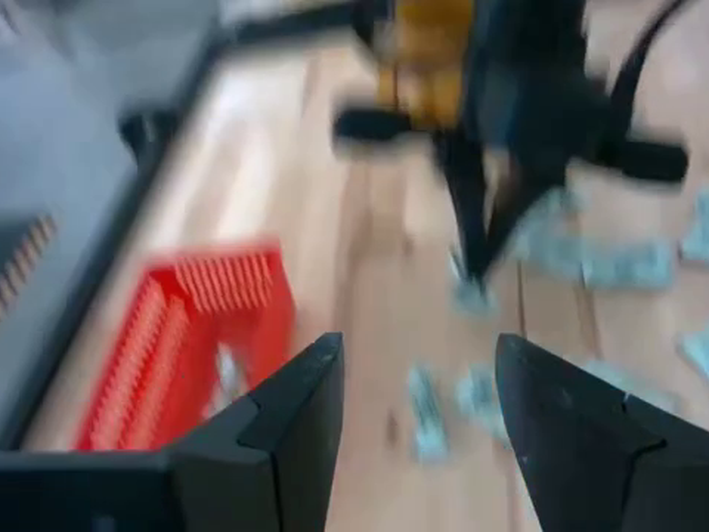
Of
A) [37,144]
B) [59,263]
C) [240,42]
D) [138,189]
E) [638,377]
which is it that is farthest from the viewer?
[37,144]

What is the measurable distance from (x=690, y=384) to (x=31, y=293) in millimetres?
2120

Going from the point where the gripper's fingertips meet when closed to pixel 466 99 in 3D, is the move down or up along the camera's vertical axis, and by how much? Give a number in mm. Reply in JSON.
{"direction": "up", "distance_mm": 104}

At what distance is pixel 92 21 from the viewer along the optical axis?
331.9 centimetres

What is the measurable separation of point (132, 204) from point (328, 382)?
0.46 m

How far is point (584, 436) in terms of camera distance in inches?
2.66

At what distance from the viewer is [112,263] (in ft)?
1.49

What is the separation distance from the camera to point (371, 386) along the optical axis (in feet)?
1.02

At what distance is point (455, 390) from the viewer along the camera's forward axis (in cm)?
29.4

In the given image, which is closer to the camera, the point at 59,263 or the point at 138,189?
the point at 138,189

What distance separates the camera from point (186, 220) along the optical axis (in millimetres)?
465

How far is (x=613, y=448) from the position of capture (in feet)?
0.20

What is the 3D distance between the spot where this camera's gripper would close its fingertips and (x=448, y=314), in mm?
224

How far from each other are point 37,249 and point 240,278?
2026 millimetres

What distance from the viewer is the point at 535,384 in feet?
0.27

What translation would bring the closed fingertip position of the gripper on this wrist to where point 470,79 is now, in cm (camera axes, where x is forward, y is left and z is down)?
(12.6, -4.2, -11.3)

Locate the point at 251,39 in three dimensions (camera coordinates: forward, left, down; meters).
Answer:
(0.624, 0.132, -0.292)

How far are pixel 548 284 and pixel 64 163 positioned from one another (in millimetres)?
2579

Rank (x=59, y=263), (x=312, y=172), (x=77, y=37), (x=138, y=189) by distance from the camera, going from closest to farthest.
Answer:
(x=312, y=172) < (x=138, y=189) < (x=59, y=263) < (x=77, y=37)

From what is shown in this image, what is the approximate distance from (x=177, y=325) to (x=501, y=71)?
289 mm

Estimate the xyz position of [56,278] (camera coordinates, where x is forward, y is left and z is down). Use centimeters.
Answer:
(185.4, 112.5, 4.8)

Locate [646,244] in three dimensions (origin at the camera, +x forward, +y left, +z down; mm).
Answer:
(313, -198, -15)

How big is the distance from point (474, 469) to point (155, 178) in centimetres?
42.8

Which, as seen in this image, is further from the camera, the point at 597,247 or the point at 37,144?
the point at 37,144

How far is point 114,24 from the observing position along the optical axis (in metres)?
3.20

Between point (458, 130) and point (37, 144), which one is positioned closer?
point (458, 130)

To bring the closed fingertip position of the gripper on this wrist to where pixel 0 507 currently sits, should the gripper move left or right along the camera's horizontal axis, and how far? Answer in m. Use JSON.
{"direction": "left", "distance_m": 0.042}
